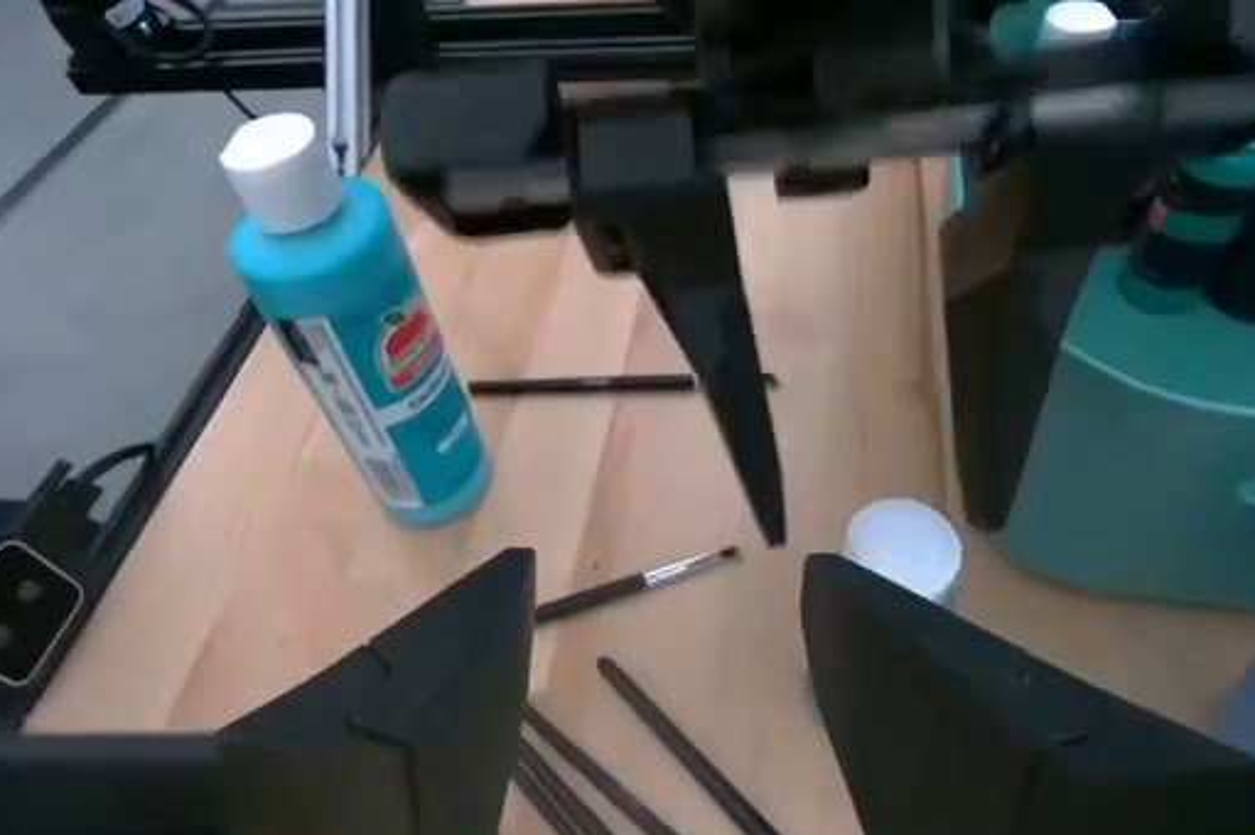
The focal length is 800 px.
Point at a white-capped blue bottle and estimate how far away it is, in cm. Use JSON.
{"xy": [318, 254], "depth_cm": 22.6}
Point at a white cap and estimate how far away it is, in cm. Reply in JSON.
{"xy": [276, 160], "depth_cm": 21.2}
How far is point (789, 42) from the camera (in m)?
0.147
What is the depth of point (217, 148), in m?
2.151
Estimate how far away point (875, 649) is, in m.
0.084
